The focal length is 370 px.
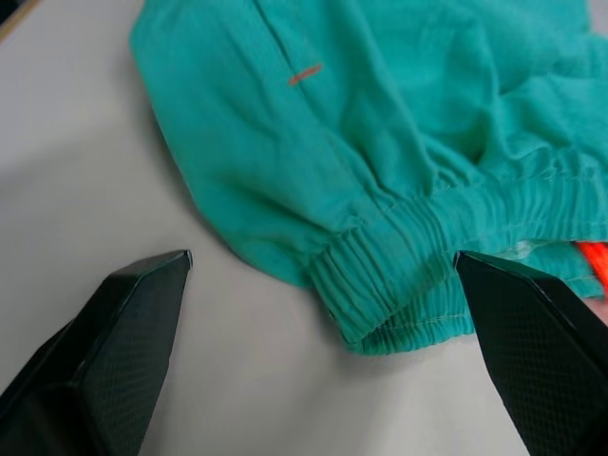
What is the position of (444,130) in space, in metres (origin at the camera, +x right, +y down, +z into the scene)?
(0.046, -0.031, 0.124)

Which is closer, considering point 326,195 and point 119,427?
point 119,427

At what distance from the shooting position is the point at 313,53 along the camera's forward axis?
10.7 cm

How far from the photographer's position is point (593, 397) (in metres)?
0.06

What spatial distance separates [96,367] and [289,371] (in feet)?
0.18

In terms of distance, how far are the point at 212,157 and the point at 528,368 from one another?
0.277 ft

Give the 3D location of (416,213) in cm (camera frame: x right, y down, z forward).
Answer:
(3.2, -0.3, 10.8)

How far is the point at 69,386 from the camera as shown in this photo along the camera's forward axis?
5.5 centimetres

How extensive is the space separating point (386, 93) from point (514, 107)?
0.190 feet

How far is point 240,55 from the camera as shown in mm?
96

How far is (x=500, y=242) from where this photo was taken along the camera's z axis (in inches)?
4.78

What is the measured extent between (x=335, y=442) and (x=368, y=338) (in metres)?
0.03

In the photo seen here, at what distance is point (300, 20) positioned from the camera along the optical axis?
0.11 meters

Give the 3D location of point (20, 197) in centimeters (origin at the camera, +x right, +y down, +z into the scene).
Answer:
(-7.0, -0.7, 9.0)

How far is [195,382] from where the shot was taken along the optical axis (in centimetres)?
9.3

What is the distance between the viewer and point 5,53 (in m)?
0.10

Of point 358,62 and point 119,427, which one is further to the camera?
point 358,62

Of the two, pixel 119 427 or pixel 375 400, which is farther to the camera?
pixel 375 400

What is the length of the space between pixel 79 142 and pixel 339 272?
0.258 feet

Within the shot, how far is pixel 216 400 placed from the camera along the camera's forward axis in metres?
0.09

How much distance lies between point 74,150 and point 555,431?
0.12 meters
